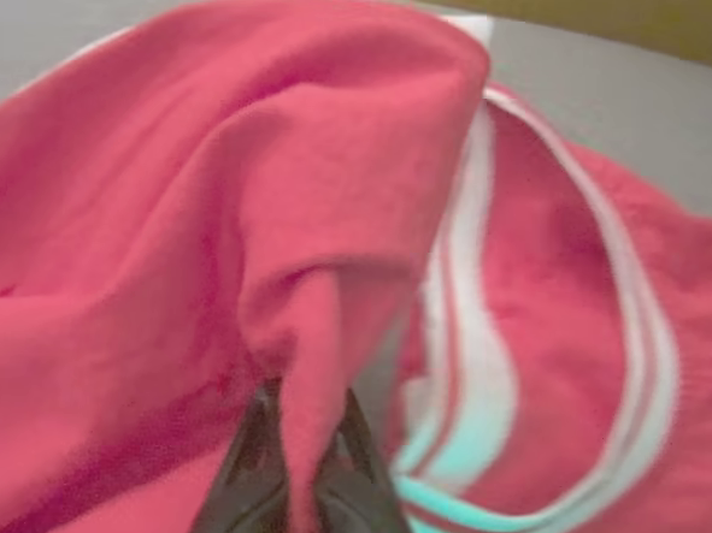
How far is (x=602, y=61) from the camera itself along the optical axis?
41.5 centimetres

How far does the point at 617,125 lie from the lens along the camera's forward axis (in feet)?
1.149

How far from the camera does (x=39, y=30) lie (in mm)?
275

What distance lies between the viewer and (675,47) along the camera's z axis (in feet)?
1.641

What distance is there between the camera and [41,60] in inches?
10.18

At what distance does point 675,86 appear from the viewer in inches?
16.57
